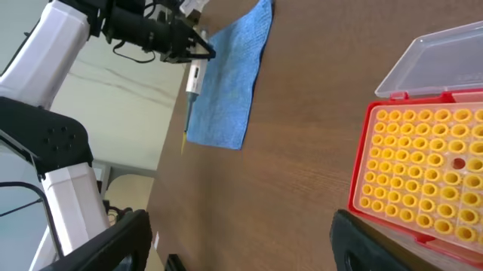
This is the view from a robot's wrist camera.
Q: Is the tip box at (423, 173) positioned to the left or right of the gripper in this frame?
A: right
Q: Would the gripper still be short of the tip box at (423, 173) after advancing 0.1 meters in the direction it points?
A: no
